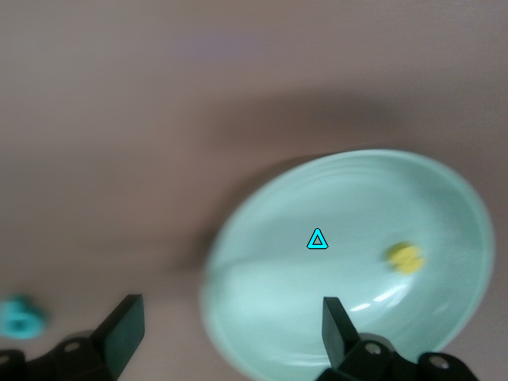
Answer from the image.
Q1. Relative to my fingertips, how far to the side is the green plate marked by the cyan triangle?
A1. right: 5.5 cm

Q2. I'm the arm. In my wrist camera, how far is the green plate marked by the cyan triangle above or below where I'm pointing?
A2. up: 2.0 cm

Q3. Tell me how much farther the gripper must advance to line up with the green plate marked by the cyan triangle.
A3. 5.6 cm

